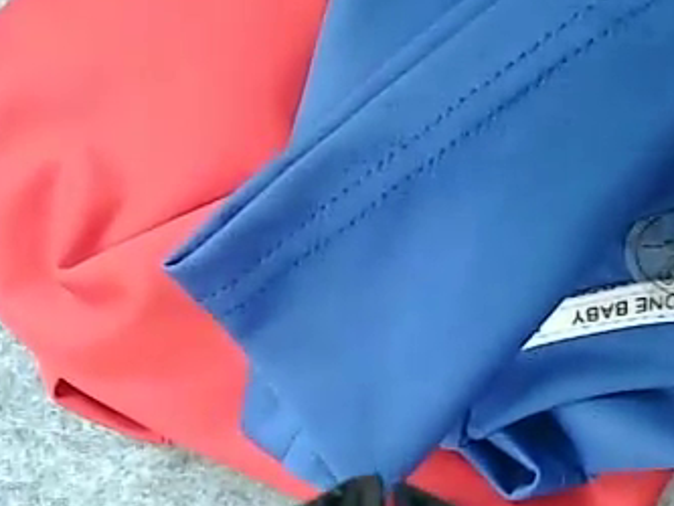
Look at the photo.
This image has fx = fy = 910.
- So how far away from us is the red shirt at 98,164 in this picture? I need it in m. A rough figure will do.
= 0.22
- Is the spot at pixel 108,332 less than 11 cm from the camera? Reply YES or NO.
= NO
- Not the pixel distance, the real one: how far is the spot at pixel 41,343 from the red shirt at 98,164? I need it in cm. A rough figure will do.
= 4
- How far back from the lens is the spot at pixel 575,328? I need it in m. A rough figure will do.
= 0.19
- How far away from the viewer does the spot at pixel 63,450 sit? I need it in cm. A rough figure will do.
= 26
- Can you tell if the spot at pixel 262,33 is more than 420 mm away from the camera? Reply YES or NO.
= NO
